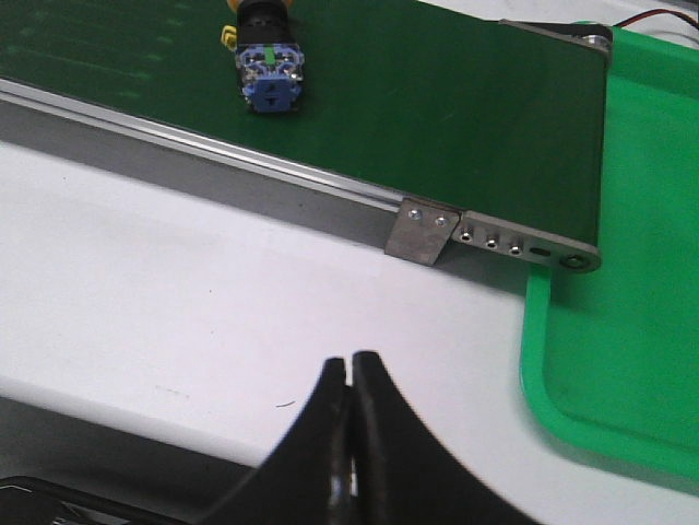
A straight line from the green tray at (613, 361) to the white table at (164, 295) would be 28cm long.
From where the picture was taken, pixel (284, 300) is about 34cm away.
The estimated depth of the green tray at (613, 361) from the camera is 34cm.
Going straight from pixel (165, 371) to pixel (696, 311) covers 34cm.
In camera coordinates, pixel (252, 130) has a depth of 30cm.
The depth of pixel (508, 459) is 31cm.
